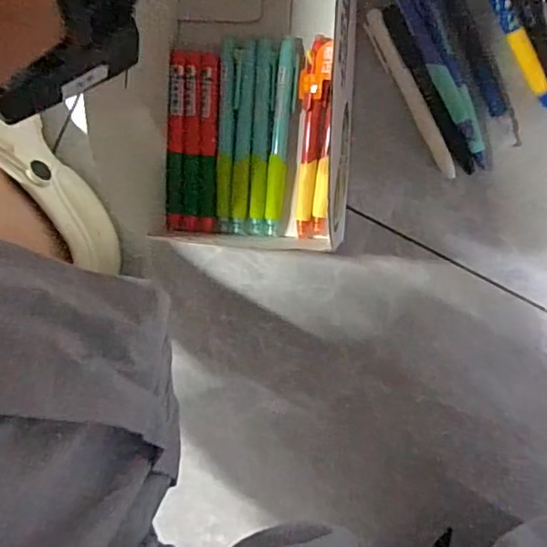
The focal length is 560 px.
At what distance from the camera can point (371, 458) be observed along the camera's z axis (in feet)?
1.43

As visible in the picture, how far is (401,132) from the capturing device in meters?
0.39

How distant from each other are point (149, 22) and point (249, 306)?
219mm

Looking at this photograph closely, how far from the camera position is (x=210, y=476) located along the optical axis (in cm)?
46.7

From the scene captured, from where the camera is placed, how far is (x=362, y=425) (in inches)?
17.04

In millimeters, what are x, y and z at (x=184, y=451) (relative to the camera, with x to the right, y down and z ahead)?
(-68, 136, 468)

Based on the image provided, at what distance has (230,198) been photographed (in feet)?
1.34

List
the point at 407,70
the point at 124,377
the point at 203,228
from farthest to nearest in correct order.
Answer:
1. the point at 203,228
2. the point at 407,70
3. the point at 124,377

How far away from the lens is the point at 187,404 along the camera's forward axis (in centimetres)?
46.2

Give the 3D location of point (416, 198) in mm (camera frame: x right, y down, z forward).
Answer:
(104, -54, 396)

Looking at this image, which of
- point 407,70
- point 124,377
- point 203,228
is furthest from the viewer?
point 203,228

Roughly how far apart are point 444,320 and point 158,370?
22.2 centimetres

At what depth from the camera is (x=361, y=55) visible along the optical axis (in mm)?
377

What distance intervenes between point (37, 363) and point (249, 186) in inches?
8.44

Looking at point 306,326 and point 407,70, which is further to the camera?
point 306,326

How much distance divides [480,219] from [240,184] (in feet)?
0.57

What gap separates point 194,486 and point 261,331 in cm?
13.6

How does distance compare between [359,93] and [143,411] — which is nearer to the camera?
[143,411]

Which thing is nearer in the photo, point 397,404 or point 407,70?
point 407,70

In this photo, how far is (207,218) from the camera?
1.366 feet

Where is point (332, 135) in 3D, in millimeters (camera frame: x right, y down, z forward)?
(43, -99, 393)

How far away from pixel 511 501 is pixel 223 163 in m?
0.32

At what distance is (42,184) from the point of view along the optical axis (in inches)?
15.72
